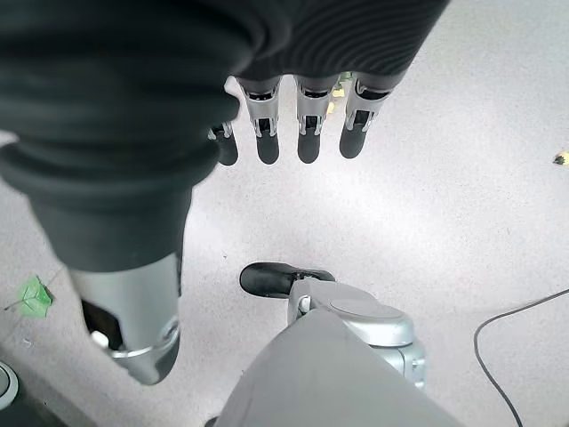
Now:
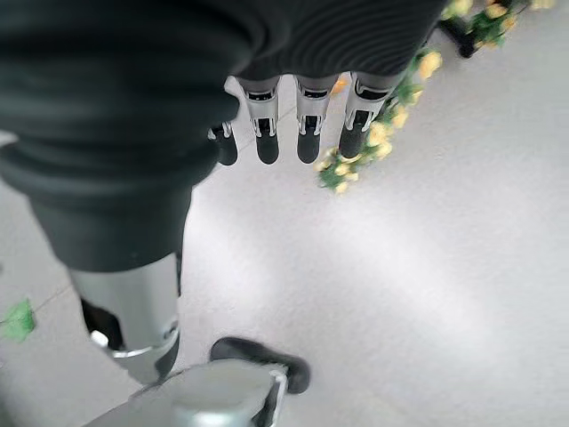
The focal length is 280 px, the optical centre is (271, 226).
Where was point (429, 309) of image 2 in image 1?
[430, 227]
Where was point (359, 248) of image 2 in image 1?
[368, 180]
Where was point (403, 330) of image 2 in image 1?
[410, 247]
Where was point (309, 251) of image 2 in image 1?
[323, 187]
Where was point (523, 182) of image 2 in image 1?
[496, 113]
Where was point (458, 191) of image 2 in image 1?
[446, 123]
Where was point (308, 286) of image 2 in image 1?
[325, 220]
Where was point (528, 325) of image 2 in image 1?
[506, 230]
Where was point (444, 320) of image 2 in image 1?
[442, 235]
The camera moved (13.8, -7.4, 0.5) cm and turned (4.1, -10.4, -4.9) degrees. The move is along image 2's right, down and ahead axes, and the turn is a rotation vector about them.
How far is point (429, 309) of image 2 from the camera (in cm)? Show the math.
Match in image 1: (430, 227)
Lens distortion: small
Corrected for the turn = (430, 227) rotated by (-4.1, 10.4, 4.9) degrees = (505, 267)
Shift in x = 505 - 429 = 76 px
Pixels from centre = 505 - 271 = 234 px
Depth = (focal length * move right - pixels from centre * move ahead) / shift = (280 * 13.8 - 234 * 0.5) / 76 = (3864 - 117) / 76 = 3747 / 76 = 49.3 cm
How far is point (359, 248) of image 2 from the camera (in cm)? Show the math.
Match in image 1: (368, 180)
Lens distortion: small
Corrected for the turn = (368, 180) rotated by (-4.1, 10.4, 4.9) degrees = (431, 209)
Shift in x = 431 - 359 = 72 px
Pixels from centre = 431 - 271 = 160 px
Depth = (focal length * move right - pixels from centre * move ahead) / shift = (280 * 13.8 - 160 * 0.5) / 72 = (3864 - 80) / 72 = 3784 / 72 = 52.6 cm
